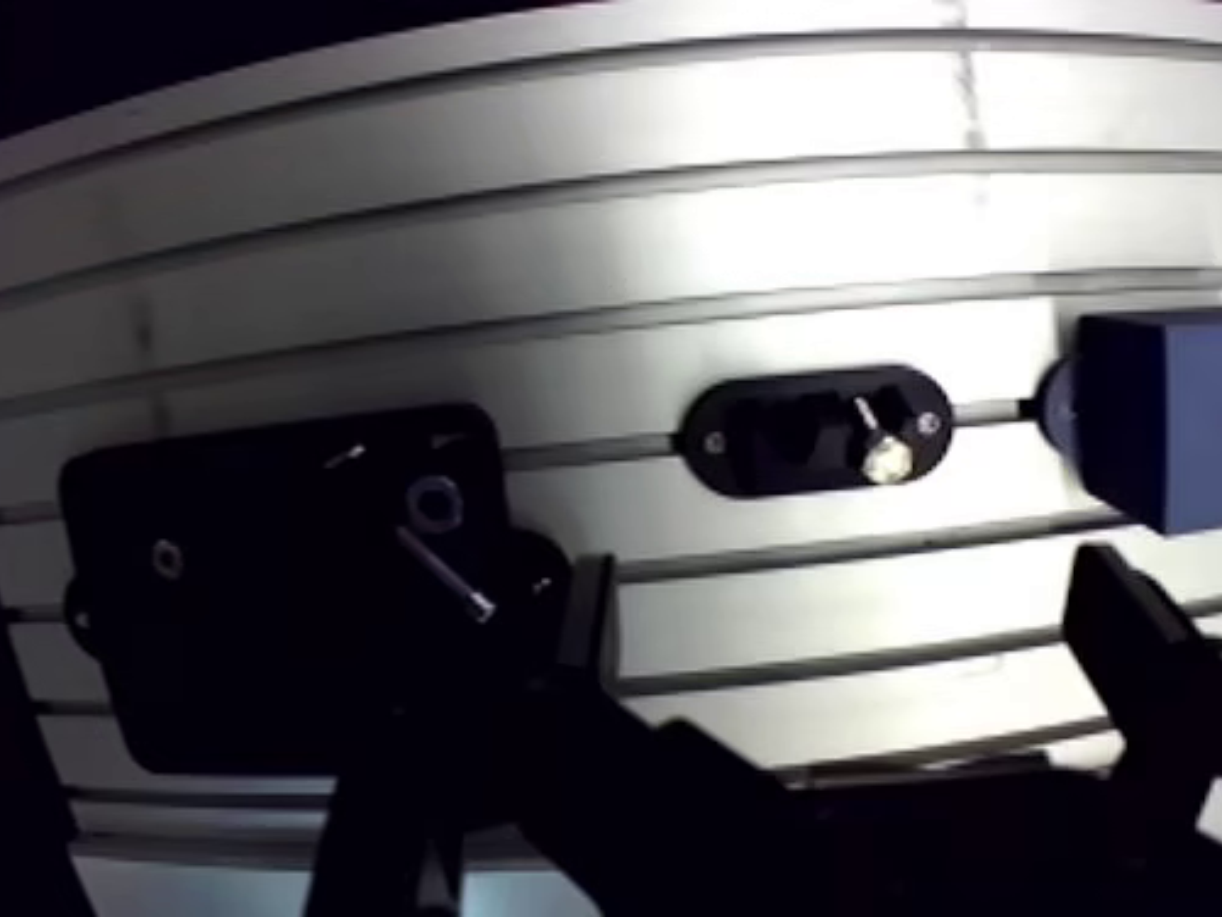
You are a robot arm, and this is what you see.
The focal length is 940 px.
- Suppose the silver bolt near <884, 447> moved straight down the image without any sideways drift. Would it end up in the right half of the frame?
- yes
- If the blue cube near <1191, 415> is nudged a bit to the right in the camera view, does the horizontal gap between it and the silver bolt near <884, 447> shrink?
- no
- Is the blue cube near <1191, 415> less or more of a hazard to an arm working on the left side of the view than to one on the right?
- less
